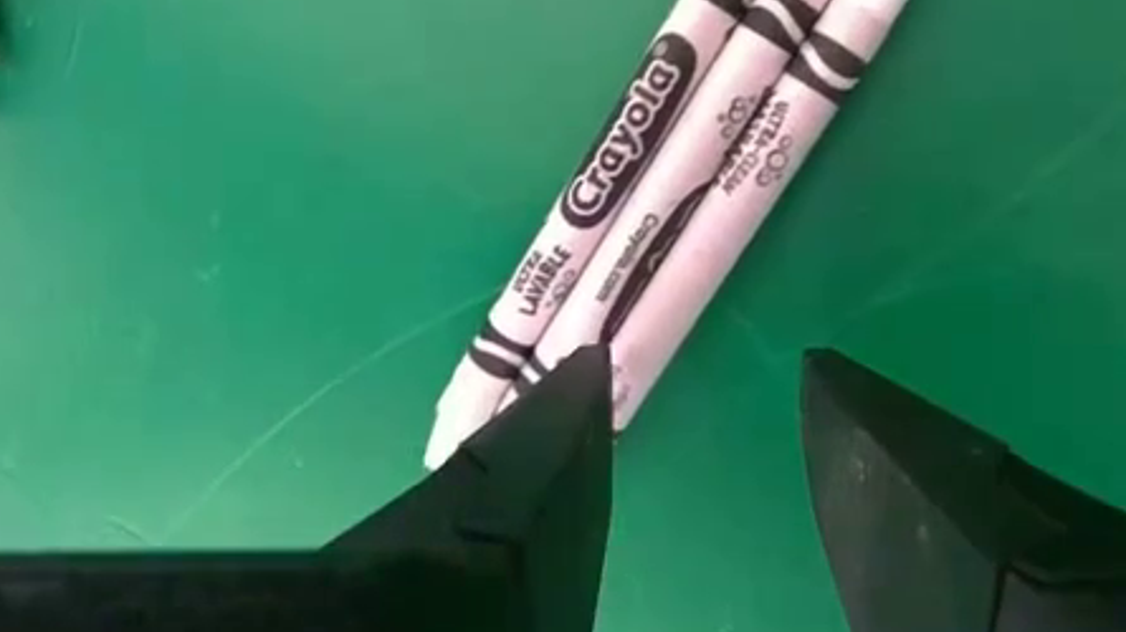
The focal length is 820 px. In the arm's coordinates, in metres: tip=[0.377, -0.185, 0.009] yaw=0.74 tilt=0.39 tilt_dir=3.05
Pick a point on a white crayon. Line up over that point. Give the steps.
White crayon: pixel (709, 8)
Going straight down, the gripper lands at: (721, 368)
Offset right in the image ≈ 0.000 m
Offset up in the image ≈ 0.049 m
Image right, in the arm's axes = (cos(yaw), sin(yaw)) = (cos(0.74), sin(0.74)) = (0.738, 0.674)
Image up, in the arm's axes = (-sin(yaw), cos(yaw)) = (-0.674, 0.738)
Move = offset right × image right + offset up × image up = 0.000 × (0.738, 0.674) + 0.049 × (-0.674, 0.738) = (-0.033, 0.036) m
Goal = tip + move = (0.377, -0.185) + (-0.033, 0.036) = (0.344, -0.149) m
Distance to move = √((-0.033)² + 0.036²) = 0.049 m
Lined up before moving (within 0.02 m)? 0.049 ≥ 0.02, so no
